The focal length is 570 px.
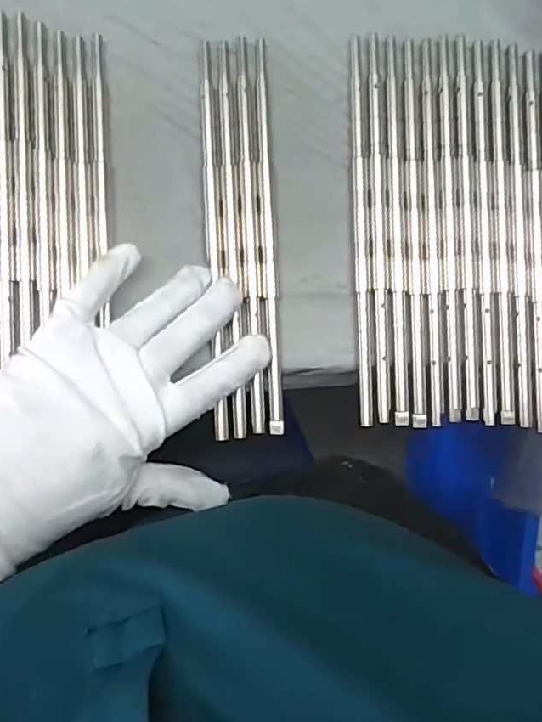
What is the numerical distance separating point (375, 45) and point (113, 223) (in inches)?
6.90

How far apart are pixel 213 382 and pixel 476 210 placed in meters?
0.17

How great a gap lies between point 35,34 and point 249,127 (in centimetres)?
12.3

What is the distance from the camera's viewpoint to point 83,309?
0.877 ft

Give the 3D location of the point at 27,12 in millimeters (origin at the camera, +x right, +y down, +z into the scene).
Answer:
(-130, -186, 295)

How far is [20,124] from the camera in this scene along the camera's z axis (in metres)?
0.29

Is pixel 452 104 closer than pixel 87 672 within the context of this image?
No

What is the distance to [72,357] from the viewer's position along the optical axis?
0.829 feet

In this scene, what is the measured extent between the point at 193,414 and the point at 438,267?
0.512ft

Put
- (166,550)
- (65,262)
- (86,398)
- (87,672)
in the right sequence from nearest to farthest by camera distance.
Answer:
1. (87,672)
2. (166,550)
3. (86,398)
4. (65,262)

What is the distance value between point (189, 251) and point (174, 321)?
0.04m

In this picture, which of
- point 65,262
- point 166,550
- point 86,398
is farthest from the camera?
point 65,262

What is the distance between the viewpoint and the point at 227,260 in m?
0.30

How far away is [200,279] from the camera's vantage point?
0.29 m

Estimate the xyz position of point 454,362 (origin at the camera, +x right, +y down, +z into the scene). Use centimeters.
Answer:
(10.1, 0.1, 31.4)

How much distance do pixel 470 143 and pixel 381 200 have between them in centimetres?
6.1

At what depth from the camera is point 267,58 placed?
1.006ft

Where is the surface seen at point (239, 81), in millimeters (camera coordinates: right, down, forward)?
(-17, -152, 305)

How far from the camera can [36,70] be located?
295 mm

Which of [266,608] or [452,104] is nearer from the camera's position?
[266,608]

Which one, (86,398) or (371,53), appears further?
(371,53)

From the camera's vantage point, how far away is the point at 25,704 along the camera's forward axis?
171 mm

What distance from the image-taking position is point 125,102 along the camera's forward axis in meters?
0.30
